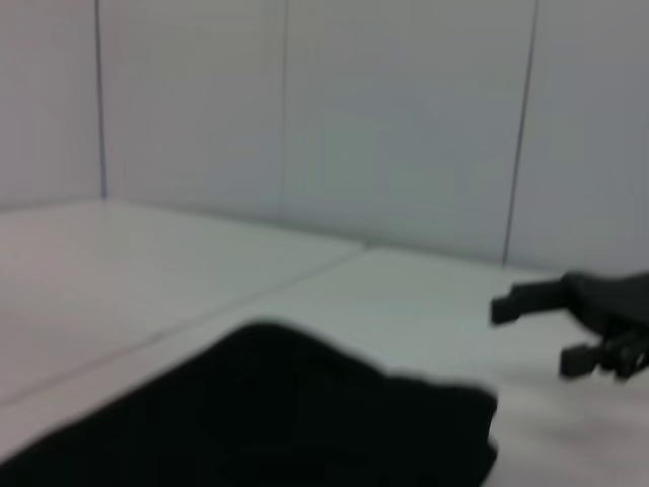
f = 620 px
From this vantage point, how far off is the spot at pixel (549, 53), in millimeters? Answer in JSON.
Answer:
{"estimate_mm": 764}
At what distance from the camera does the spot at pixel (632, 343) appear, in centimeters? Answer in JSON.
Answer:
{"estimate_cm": 37}
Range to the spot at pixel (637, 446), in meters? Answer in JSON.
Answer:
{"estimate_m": 0.39}
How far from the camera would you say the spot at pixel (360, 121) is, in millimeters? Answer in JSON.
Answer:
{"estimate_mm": 889}
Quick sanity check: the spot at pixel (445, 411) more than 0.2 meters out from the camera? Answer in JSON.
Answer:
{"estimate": true}
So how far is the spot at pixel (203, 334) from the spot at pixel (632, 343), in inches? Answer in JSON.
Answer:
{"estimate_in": 13}
